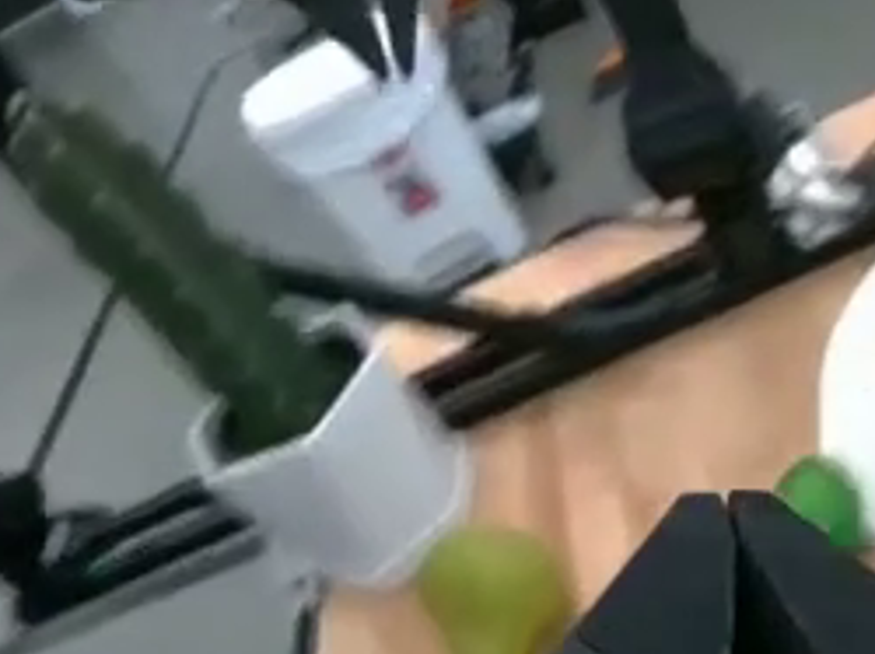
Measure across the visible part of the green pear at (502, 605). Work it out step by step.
Physical size ≈ 7.2 cm
Endpoints: (444, 632), (565, 577)
Size in the image = √((565 - 444)² + (632 - 577)²) = 133 px
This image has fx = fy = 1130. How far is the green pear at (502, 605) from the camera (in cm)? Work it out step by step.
Distance = focal length · physical size / size in the image = 1130 · 7.2 / 133 = 61.2 cm
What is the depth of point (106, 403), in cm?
307.7
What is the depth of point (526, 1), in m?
3.616
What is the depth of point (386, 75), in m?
0.347
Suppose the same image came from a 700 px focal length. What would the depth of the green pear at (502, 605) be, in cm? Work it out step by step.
Distance = focal length · physical size / size in the image = 700 · 7.2 / 133 = 37.9 cm
